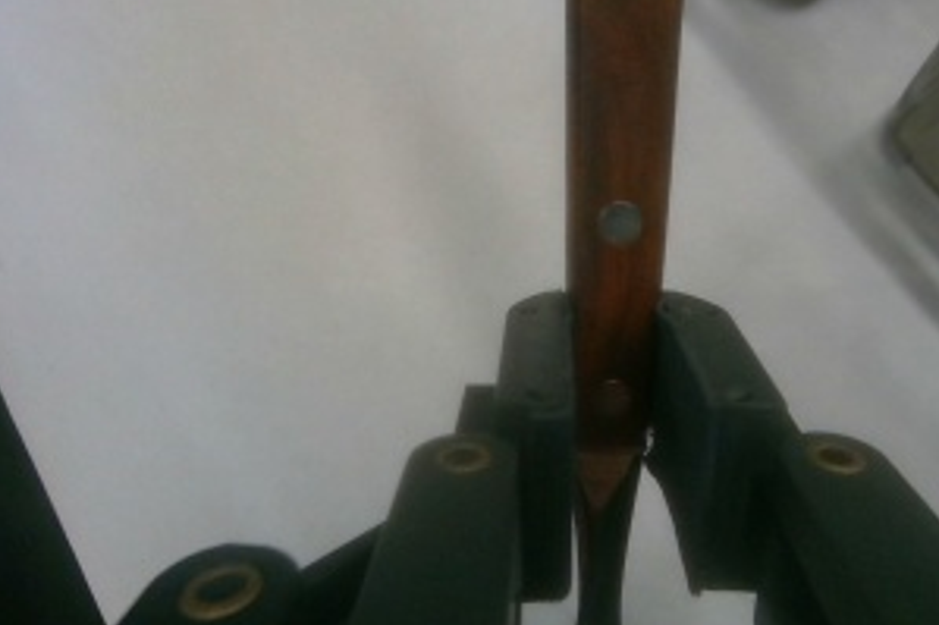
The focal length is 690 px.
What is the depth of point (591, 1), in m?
0.075
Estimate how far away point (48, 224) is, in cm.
20.2
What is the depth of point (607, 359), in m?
0.088
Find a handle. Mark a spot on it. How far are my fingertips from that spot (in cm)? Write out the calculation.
Where the fingertips would meet: at (605, 342), depth ≈ 11.2 cm
Handle: at (623, 161), depth ≈ 8.0 cm
Ahead = object depth − fingertip depth = 8.0 − 11.2 = -3.2 cm
Right of the fingertips ≈ -0.1 cm
Down from the fingertips ≈ -2.3 cm
Distance = √(ahead² + right² + down²) = √((-3.2)² + (-0.1)² + (-2.3)²) = 3.9 cm
